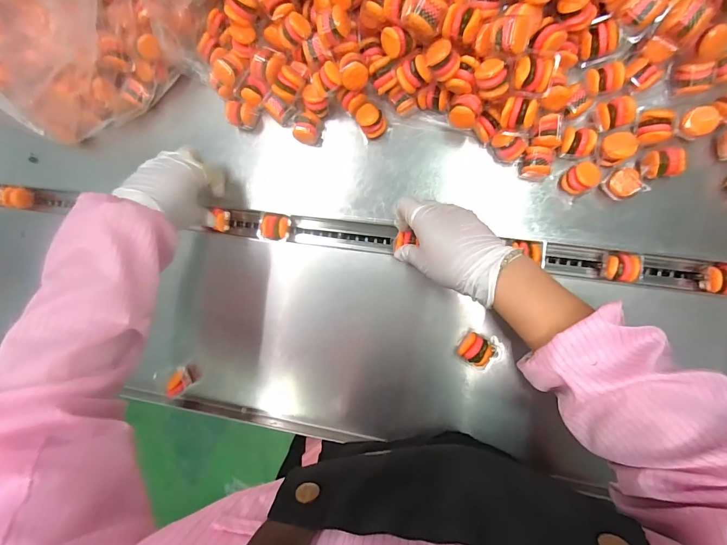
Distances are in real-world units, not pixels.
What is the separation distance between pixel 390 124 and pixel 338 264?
0.18 meters

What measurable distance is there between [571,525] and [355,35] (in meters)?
0.45

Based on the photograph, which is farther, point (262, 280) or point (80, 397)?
point (262, 280)

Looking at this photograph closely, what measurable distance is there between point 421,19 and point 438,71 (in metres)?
0.05

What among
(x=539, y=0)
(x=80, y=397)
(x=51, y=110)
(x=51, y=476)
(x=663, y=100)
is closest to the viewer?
(x=51, y=476)

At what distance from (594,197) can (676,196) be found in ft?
0.29

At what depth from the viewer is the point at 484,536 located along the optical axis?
0.673ft

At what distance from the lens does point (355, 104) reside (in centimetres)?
42.0

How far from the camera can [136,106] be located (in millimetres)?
472

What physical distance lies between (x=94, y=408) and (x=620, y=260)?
0.54m

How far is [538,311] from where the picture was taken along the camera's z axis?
0.953ft

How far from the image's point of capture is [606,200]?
1.317 feet

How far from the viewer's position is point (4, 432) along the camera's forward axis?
0.856ft

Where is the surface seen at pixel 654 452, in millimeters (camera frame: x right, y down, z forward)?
(198, 123, 248)

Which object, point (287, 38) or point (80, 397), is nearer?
point (80, 397)

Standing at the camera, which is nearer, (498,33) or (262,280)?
(498,33)

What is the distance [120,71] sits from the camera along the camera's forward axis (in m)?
0.44

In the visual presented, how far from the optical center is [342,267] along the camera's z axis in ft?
1.56

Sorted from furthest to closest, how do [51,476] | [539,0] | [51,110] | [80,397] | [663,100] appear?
[51,110] > [663,100] > [539,0] > [80,397] > [51,476]

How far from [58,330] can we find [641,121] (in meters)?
0.58

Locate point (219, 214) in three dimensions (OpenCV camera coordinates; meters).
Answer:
(-0.184, -0.075, 0.466)

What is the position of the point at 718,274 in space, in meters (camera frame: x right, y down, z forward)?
(0.374, 0.002, 0.385)

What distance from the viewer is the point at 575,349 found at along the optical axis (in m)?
0.27
